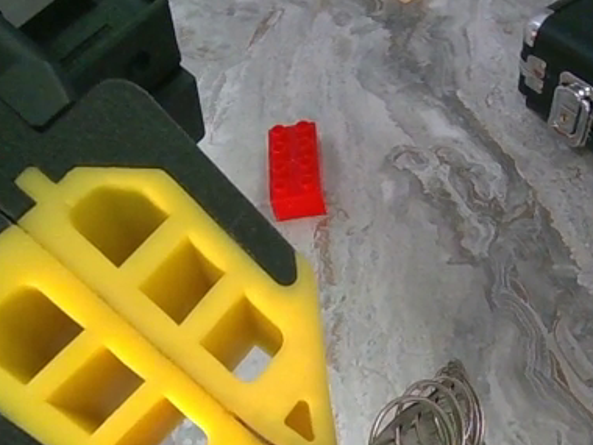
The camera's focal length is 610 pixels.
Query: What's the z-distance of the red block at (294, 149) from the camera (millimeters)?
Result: 384 mm
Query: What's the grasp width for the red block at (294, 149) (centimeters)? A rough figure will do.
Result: 3 cm
